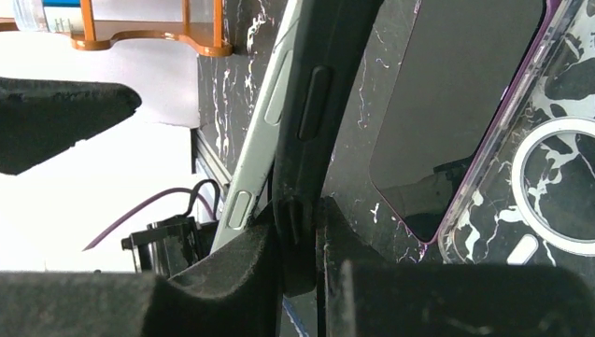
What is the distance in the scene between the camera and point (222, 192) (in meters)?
0.656

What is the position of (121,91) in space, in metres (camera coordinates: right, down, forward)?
(-0.068, -0.030, 0.161)

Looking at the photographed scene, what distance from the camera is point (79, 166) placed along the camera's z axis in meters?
0.702

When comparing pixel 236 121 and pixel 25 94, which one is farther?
pixel 236 121

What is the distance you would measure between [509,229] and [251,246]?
0.469 feet

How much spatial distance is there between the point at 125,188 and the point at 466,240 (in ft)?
2.221

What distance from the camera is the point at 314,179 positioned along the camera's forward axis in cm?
9.2

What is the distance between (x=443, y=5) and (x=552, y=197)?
0.344 feet

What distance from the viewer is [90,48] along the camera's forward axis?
471 mm

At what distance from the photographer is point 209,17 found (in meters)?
0.541

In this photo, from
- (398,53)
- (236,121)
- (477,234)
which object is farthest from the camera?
(236,121)

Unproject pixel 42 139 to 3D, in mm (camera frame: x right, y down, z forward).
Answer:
(-102, -12, 168)

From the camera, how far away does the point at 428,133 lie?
22.1cm

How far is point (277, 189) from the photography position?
9.5 cm

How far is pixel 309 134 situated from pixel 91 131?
0.126 m

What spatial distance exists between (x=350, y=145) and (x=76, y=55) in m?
0.516

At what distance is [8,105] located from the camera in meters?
0.148

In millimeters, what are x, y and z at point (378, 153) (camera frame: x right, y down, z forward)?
(54, -10, 267)

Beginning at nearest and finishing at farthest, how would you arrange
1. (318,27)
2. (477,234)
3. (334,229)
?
(318,27) < (334,229) < (477,234)

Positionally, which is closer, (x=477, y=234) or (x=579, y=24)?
(x=579, y=24)

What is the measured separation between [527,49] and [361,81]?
12.9cm

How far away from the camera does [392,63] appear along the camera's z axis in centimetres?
24.4

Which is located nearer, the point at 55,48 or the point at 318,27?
the point at 318,27
